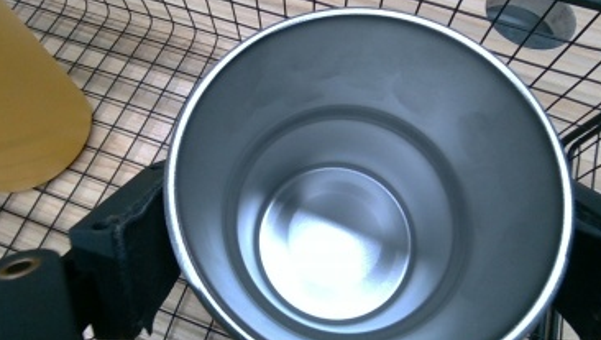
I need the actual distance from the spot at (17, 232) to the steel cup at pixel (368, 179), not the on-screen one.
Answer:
149 mm
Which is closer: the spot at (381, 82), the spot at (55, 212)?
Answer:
the spot at (381, 82)
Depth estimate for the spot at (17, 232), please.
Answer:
154 mm
